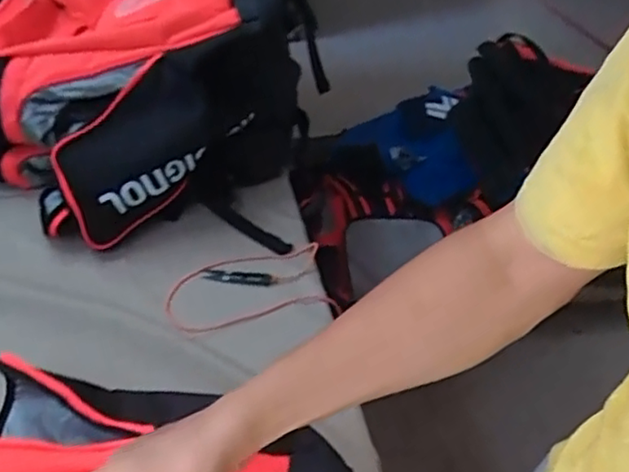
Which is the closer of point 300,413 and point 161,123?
point 300,413

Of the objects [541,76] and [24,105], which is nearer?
[24,105]

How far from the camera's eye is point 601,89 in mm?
392

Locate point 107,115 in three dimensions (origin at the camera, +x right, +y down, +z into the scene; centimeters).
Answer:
(-30.2, -17.6, 94.3)

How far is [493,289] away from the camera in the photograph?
46.5cm

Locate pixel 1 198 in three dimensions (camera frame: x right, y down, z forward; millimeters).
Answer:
(-501, -59, 1031)

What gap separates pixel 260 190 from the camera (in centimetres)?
104.6

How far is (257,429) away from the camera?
44.7cm

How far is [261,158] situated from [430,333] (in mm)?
704

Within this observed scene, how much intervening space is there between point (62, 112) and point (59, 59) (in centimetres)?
9.1

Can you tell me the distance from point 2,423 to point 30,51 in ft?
1.857

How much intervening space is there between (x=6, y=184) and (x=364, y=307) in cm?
79.5

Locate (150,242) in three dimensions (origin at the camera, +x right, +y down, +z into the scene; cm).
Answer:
(-24.2, 1.0, 95.0)

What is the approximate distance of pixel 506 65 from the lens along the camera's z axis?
1824mm

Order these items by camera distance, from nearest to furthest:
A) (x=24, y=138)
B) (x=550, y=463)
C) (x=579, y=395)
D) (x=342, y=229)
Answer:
(x=550, y=463), (x=24, y=138), (x=579, y=395), (x=342, y=229)

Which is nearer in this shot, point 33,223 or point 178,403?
point 178,403

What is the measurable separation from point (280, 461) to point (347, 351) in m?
0.126

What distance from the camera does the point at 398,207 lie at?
5.825 ft

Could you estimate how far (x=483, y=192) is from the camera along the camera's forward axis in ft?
5.850

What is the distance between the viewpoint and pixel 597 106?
38.9 cm

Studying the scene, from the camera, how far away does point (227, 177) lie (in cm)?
107.3

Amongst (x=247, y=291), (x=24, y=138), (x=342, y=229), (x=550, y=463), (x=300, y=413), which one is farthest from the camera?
(x=342, y=229)

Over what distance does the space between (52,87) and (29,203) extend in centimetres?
20.0
